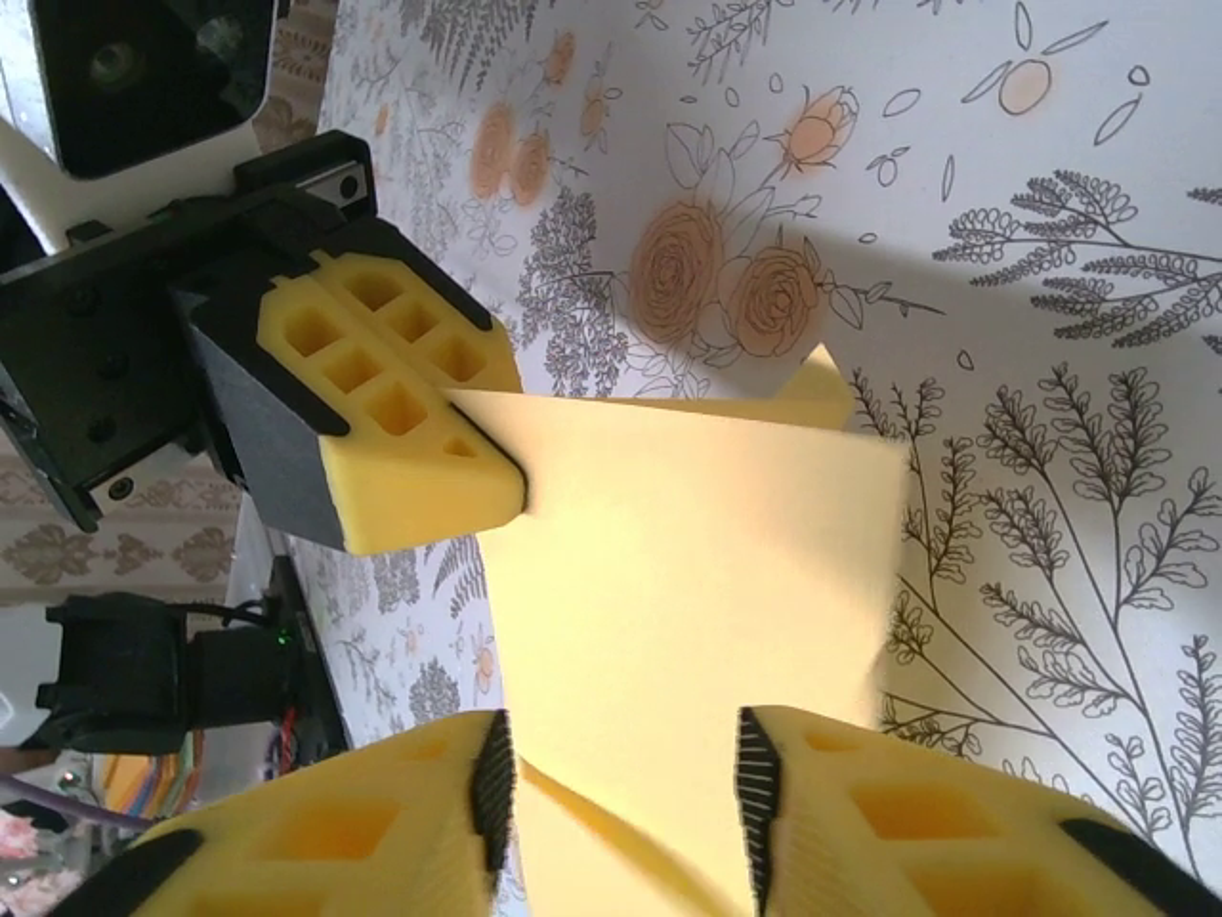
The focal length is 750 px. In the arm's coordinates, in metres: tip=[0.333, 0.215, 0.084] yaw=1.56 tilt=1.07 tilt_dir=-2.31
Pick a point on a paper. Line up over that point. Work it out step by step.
Paper: pixel (694, 568)
Going straight down, the gripper lands at: (946, 690)
Gap right in the image ≈ -0.019 m
Gap up in the image ≈ 0.023 m
Image right, in the arm's axes = (cos(yaw), sin(yaw)) = (cos(1.56), sin(1.56)) = (0.011, 1.000)
Image up, in the arm's axes = (-sin(yaw), cos(yaw)) = (-1.000, 0.011)
Move = gap right · image right + gap up · image up = -0.019 · (0.011, 1.000) + 0.023 · (-1.000, 0.011) = (-0.023, -0.019) m
Target = tip + move = (0.333, 0.215) + (-0.023, -0.019) = (0.310, 0.196) m
Distance to move = √((-0.023)² + (-0.019)²) = 0.030 m
Lined up to begin with (within 0.02 m)? 0.030 ≥ 0.02, so no
